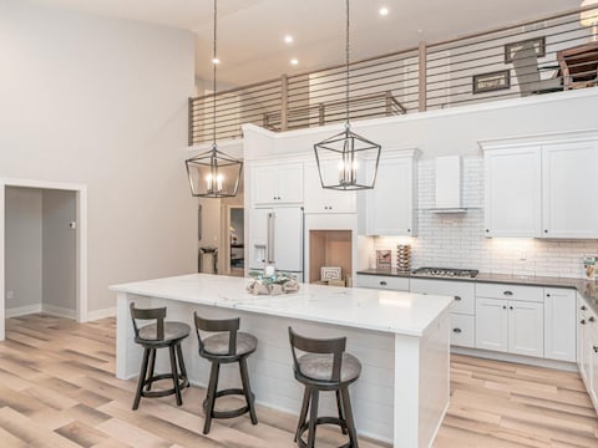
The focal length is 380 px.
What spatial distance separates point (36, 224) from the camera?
711 cm

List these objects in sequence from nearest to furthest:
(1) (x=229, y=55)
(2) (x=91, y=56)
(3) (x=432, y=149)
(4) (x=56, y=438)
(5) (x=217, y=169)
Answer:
1. (4) (x=56, y=438)
2. (5) (x=217, y=169)
3. (3) (x=432, y=149)
4. (2) (x=91, y=56)
5. (1) (x=229, y=55)

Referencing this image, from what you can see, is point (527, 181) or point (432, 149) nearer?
point (527, 181)

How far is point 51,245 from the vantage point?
6947 millimetres

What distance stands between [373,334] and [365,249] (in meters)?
2.57

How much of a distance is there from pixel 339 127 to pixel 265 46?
3.80 metres

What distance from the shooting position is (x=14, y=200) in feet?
22.4

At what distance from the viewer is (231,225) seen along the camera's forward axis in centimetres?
1113

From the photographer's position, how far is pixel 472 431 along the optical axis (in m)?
2.68

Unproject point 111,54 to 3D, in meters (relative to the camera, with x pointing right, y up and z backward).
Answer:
(-3.07, 2.82, -6.63)

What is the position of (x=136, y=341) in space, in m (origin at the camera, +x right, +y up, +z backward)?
(-1.33, -0.97, -3.29)

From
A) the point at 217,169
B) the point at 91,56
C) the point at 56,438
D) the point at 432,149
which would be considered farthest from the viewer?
the point at 91,56

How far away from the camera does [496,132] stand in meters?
4.47

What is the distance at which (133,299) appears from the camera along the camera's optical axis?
3950 mm

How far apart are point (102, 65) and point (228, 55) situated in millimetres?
2962

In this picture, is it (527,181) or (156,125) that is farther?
(156,125)

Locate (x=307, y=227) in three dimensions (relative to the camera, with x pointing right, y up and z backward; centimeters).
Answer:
(13, -4, -538)

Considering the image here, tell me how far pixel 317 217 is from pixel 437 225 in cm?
165

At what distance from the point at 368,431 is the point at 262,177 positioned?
156 inches

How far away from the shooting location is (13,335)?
571 cm

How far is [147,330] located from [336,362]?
1866 millimetres

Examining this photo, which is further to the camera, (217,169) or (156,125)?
(156,125)

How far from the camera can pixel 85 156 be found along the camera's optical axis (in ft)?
21.0
